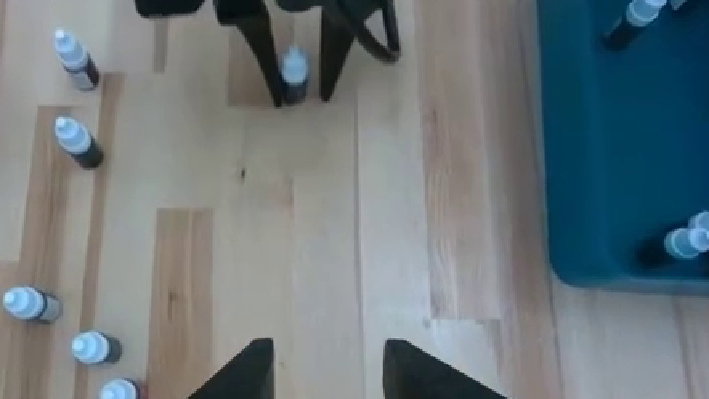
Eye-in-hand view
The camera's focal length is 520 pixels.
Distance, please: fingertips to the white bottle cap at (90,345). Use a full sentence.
From the fingertips, the distance to the white bottle cap at (90,345) comes to 21.3 cm.
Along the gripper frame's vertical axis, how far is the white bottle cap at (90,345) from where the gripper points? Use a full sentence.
The up/down move of the end effector in its own frame that lines it up with the white bottle cap at (90,345) is 8.4 cm down.
